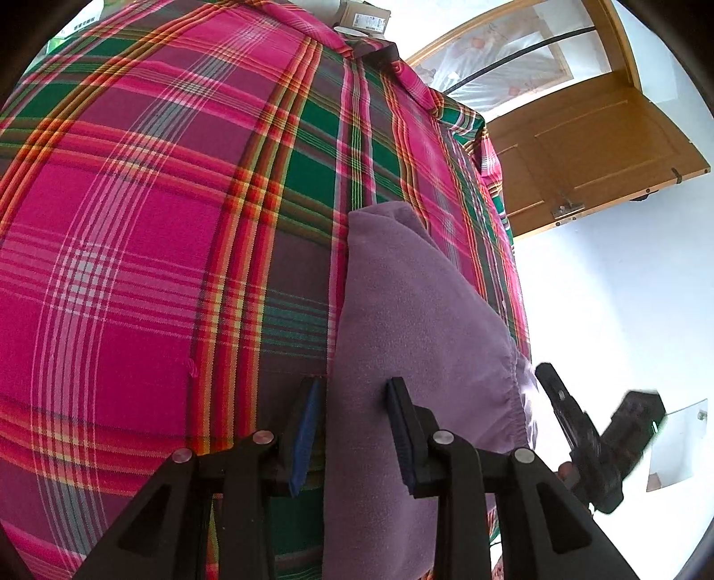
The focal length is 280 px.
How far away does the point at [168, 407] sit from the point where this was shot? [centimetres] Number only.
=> 8.4
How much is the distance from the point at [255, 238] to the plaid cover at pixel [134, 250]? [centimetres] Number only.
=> 6.1
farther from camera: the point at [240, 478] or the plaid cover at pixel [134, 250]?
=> plaid cover at pixel [134, 250]
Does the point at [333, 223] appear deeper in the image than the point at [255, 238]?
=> yes
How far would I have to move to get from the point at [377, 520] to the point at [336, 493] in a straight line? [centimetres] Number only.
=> 2.4
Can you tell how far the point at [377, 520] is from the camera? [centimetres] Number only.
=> 9.9
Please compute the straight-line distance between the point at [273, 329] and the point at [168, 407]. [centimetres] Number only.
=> 6.0
